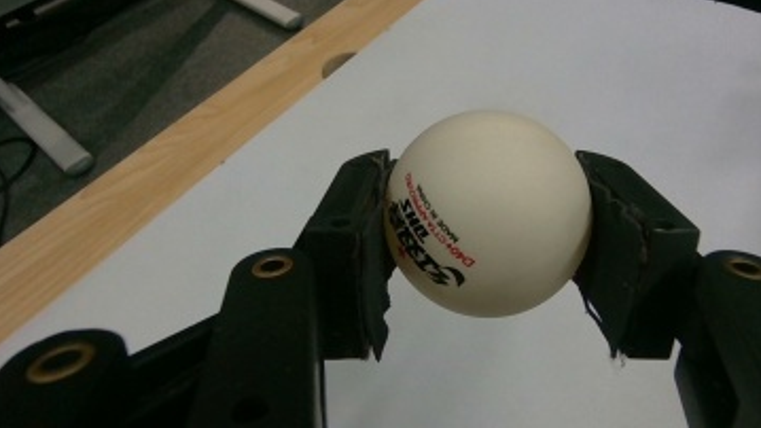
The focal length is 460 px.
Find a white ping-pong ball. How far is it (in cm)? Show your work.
Location: (486, 189)
Endpoints: (386, 214), (590, 214)
Span in pixels = 590 - 386 = 204 px
True span ~ 4.0 cm
Depth = focal length * true span / span in pixels = 460 * 4.0 / 204 = 9.0 cm
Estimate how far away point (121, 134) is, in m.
1.265
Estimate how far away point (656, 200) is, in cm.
8.2
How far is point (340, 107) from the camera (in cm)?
37.9
